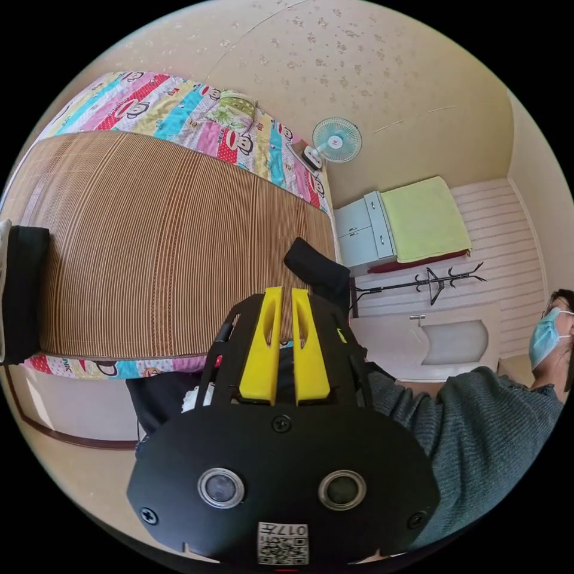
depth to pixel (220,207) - 25.0 in.
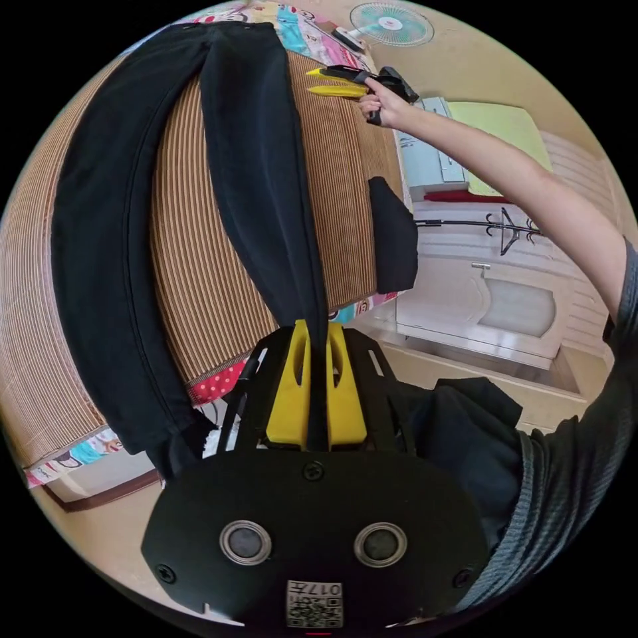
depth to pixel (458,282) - 76.2 in.
